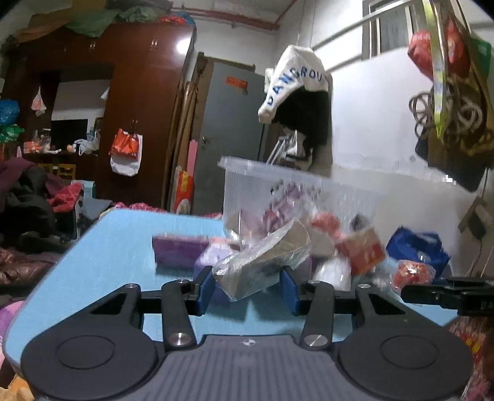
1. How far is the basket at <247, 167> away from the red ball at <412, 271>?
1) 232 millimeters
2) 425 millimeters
1)
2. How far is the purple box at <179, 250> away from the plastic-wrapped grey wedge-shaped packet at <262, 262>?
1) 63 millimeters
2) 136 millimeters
2)
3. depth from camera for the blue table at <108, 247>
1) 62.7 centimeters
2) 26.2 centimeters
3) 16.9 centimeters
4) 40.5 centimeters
2)
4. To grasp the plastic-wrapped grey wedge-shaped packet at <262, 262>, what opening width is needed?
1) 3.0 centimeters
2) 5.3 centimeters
1)
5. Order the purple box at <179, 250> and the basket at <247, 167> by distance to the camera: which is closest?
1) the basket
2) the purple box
2)
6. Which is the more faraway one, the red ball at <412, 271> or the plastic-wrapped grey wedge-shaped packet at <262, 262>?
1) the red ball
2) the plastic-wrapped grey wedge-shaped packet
1)
